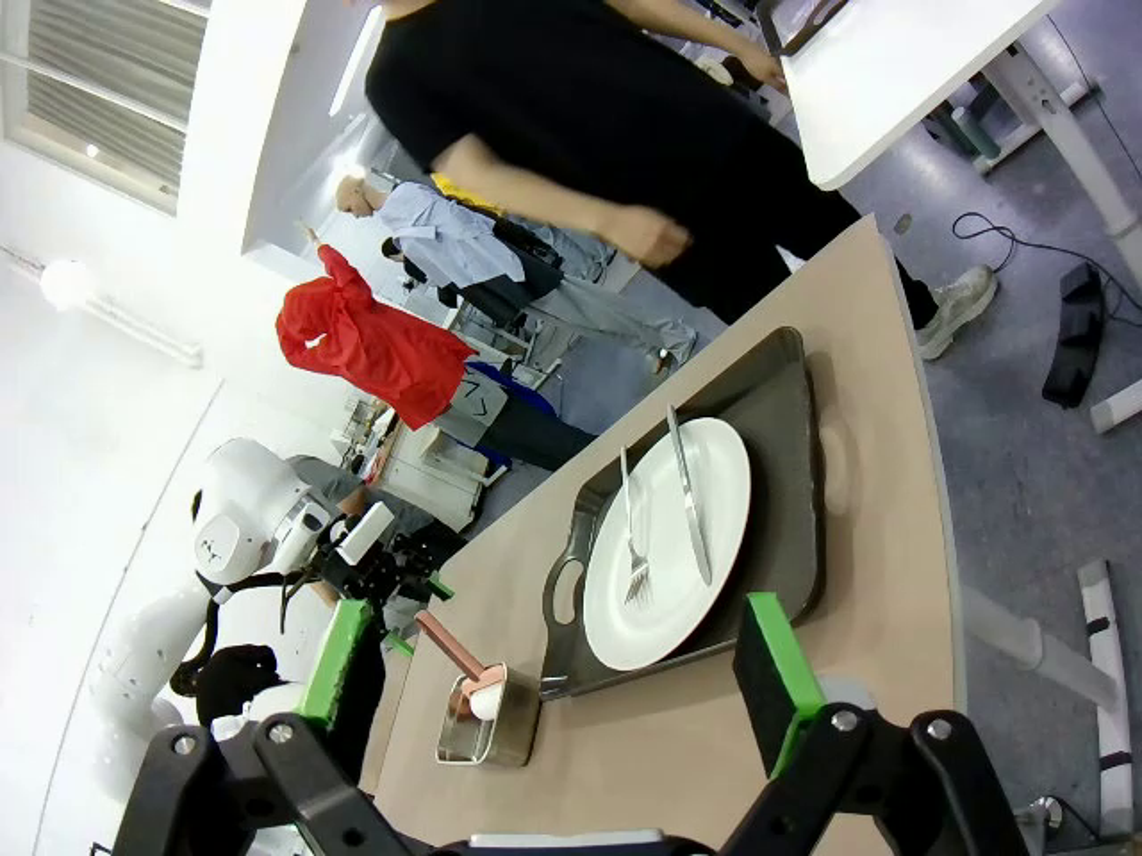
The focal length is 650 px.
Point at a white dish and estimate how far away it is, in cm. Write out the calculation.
Position in the image: (632, 633)
Opposite edges: (607, 665), (727, 425)
Apparent size = √((727 − 607)² + (665 − 425)²) = 268 px
Real size ≈ 25.4 cm
Distance from the camera = focal length × real size ÷ apparent size = 650 × 25.4 ÷ 268 = 61.6 cm
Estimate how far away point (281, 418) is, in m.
5.127
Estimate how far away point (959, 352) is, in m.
1.424
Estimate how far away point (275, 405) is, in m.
5.197
